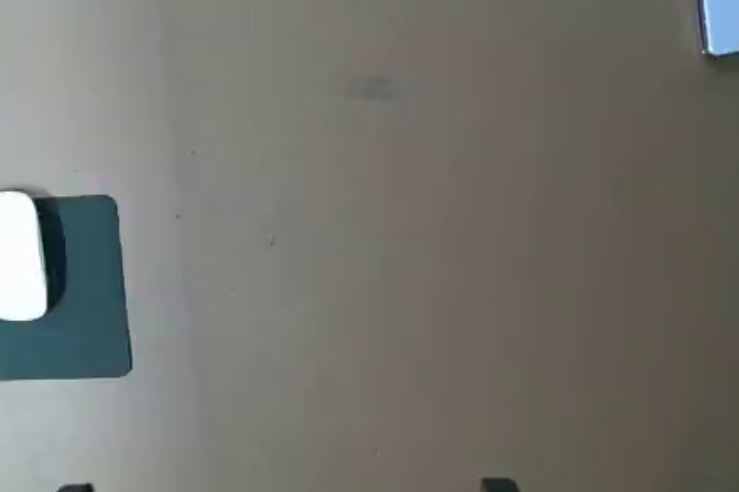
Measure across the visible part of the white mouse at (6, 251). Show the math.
True size ~ 11.2 cm
Endpoints: (0, 191), (14, 320)
Size in pixels = sqrt((14 - 0)**2 + (320 - 191)**2) = 130 px
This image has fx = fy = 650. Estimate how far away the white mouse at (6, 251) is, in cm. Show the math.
Distance from the camera = focal length * true size / size in pixels = 650 * 11.2 / 130 = 56.0 cm
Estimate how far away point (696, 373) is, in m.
0.576
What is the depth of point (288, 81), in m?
0.544
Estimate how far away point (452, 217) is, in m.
0.559
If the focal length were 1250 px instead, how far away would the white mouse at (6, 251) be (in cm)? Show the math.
Distance from the camera = focal length * true size / size in pixels = 1250 * 11.2 / 130 = 107.7 cm
